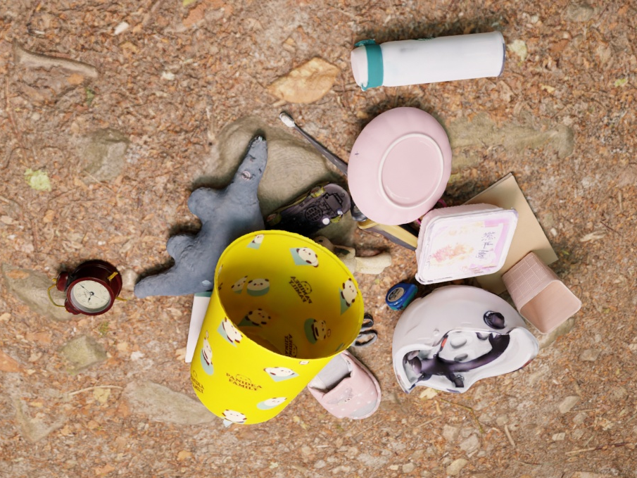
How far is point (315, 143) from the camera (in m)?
1.031
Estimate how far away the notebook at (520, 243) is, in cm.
117.2
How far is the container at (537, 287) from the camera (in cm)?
116.5
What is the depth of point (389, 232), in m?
1.071
